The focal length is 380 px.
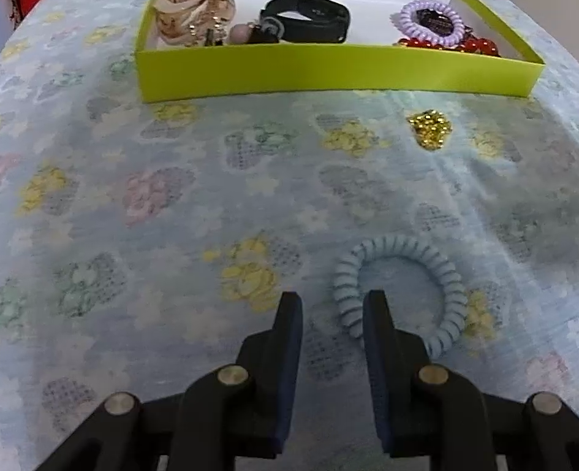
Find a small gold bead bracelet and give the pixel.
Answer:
(429, 128)

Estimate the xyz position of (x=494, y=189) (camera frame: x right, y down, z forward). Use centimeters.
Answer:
(10.9, -2.3, 17.8)

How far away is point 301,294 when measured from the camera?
0.141 meters

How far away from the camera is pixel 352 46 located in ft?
0.603

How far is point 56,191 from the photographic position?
156 mm

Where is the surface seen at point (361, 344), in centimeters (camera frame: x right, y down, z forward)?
(2.5, 3.9, 13.0)

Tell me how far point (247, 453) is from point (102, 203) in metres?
0.127

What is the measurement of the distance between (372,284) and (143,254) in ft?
0.301

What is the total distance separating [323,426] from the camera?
0.115 meters

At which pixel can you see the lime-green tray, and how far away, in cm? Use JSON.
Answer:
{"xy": [336, 76], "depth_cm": 20.1}

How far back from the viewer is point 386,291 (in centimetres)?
14.4

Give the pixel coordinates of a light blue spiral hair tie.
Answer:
[413, 275]

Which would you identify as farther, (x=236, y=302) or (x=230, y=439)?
(x=236, y=302)

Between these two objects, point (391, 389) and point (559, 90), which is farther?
point (559, 90)

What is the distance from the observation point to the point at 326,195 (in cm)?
16.7

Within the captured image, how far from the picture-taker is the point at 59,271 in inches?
5.33

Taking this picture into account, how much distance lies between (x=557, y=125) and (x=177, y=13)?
0.283 m

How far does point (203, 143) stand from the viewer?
179 mm

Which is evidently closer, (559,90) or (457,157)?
(457,157)

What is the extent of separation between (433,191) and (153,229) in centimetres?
13.1
